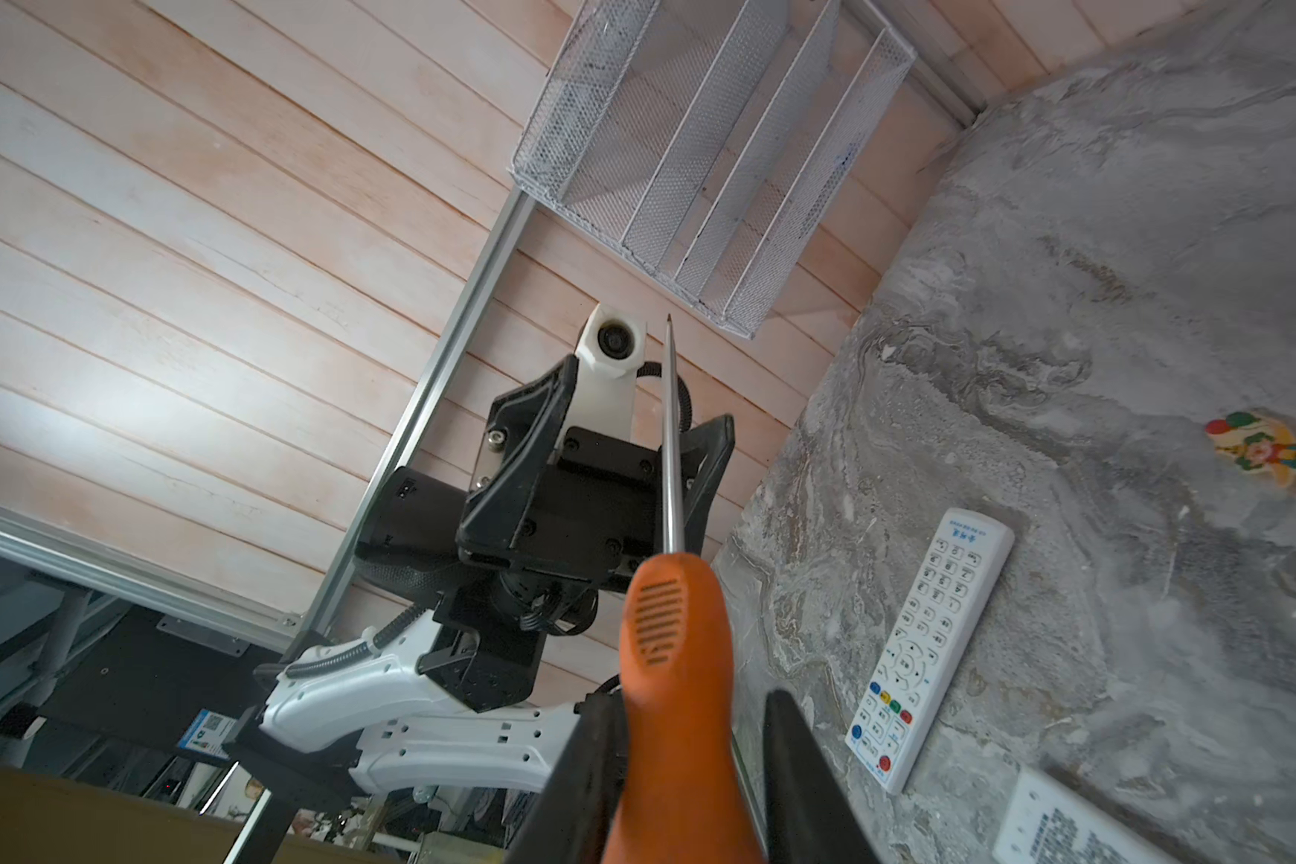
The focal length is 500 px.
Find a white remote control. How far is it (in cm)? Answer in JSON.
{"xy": [969, 547], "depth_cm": 34.1}
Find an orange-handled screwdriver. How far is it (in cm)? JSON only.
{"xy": [681, 835], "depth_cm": 6.3}
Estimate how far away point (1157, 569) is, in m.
0.265
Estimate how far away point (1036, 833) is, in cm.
24.7
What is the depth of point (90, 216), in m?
0.534
